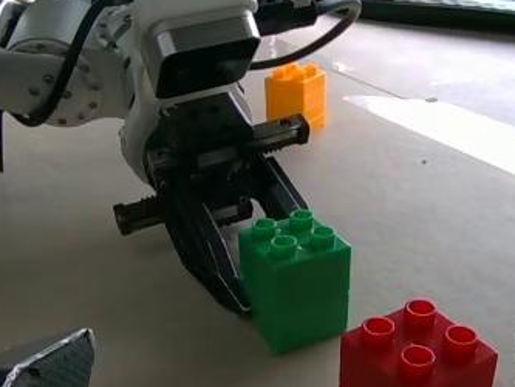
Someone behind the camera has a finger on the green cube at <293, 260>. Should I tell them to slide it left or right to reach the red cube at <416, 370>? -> right
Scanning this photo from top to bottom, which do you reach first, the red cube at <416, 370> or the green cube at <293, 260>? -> the green cube
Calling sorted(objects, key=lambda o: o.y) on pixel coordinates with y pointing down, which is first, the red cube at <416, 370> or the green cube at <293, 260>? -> the green cube
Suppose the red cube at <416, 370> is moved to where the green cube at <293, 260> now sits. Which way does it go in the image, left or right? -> left
